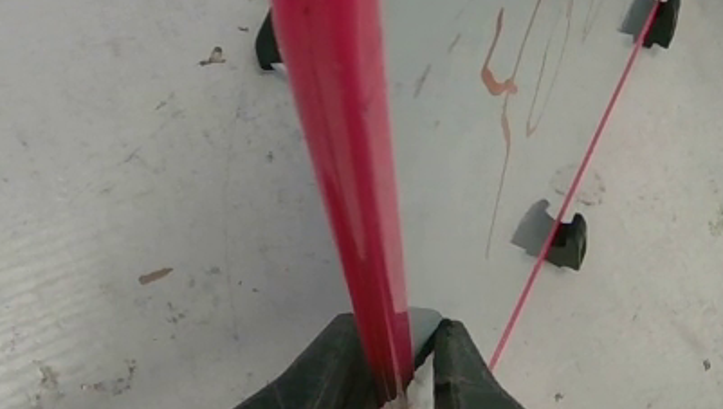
Determine the distance from the surface at column 502, row 18 to the surface at column 170, row 303. In inches, please.
=> As the crow flies, the surface at column 502, row 18 to the surface at column 170, row 303 is 8 in.
Would you say the surface at column 619, row 271 lies more than 40 in from where the camera is?
=> No
Need to know the nearer one: the surface at column 170, row 303 or the surface at column 630, row 384.
=> Between the surface at column 170, row 303 and the surface at column 630, row 384, the lens is nearest to the surface at column 170, row 303.
Looking at this photo, what's the depth of the surface at column 109, row 287 (inches)?
=> From the viewpoint of this photo, the surface at column 109, row 287 is 11 in away.
Let me know the depth of the surface at column 502, row 18. In inches, please.
=> Measured from the camera, the surface at column 502, row 18 is 15 in away.
